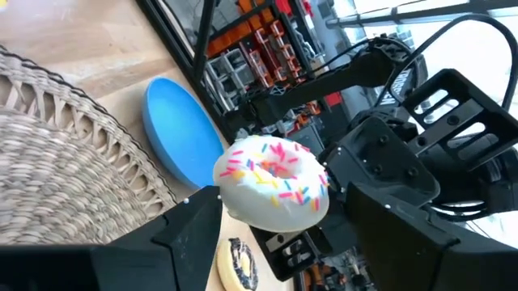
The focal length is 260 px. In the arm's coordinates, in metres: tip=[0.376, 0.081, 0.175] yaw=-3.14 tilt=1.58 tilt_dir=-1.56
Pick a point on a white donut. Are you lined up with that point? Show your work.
White donut: pixel (273, 192)
Spot straight below the gripper: (287, 194)
Gap right in the image ~ -0.008 m
Gap up in the image ~ -0.008 m
Image right, in the arm's axes = (cos(yaw), sin(yaw)) = (cos(-3.14), sin(-3.14)) = (-1.000, -0.002)
Image up, in the arm's axes = (-sin(yaw), cos(yaw)) = (0.002, -1.000)
Move = gap right * image right + gap up * image up = -0.008 * (-1.000, -0.002) + (-0.008) * (0.002, -1.000) = (0.008, 0.008) m
Target = tip + move = (0.376, 0.081) + (0.008, 0.008) = (0.384, 0.089) m
Length of the move = sqrt(0.008**2 + 0.008**2) = 0.011 m
Lined up (within 0.02 m)? 0.011 < 0.02, so yes
